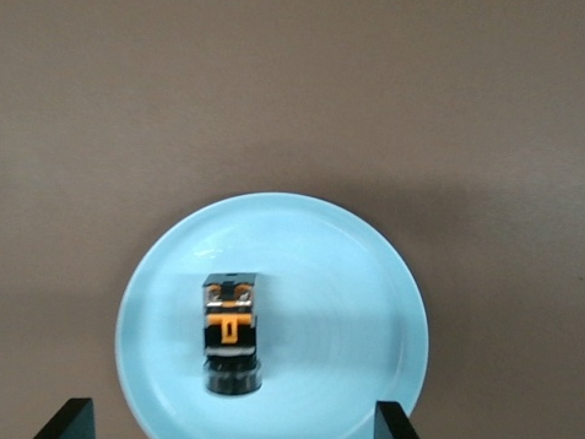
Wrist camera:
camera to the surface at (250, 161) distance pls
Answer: ~28.8cm
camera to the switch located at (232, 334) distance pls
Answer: ~25.8cm
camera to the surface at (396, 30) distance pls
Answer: ~28.8cm
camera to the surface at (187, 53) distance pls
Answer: ~28.2cm
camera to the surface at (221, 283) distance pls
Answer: ~25.9cm
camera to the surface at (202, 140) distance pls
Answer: ~28.6cm
